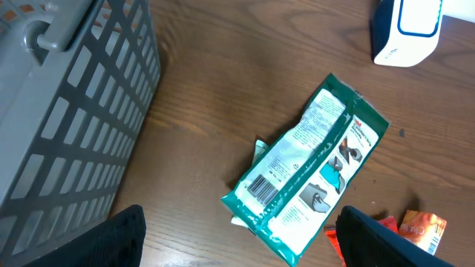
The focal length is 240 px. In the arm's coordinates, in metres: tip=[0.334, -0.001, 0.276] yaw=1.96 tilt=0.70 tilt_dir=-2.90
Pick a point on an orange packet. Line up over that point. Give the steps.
Orange packet: at (423, 226)
Going straight down, the gripper lands at: (214, 197)
Error right in the picture ≈ 0.302 m
Error up in the picture ≈ -0.038 m
Picture right, in the arm's axes = (cos(yaw), sin(yaw)) = (cos(1.96), sin(1.96)) = (-0.379, 0.925)
Picture up, in the arm's axes = (-sin(yaw), cos(yaw)) = (-0.925, -0.379)
Move = error right × picture right + error up × picture up = 0.302 × (-0.379, 0.925) + (-0.038) × (-0.925, -0.379) = (-0.079, 0.294) m
Goal = tip + move = (0.334, -0.001) + (-0.079, 0.294) = (0.255, 0.293) m
Distance to move = √((-0.079)² + 0.294²) = 0.304 m
Lined up already (within 0.02 m)? 0.304 ≥ 0.02, so no
